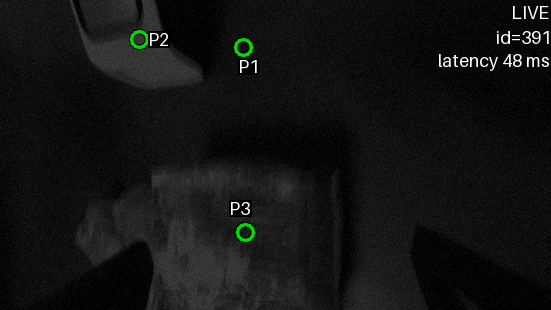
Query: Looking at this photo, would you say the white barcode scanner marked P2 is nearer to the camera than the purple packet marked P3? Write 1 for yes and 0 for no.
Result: 0
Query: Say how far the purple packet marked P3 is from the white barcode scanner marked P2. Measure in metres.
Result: 0.150
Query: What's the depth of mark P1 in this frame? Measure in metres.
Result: 0.228
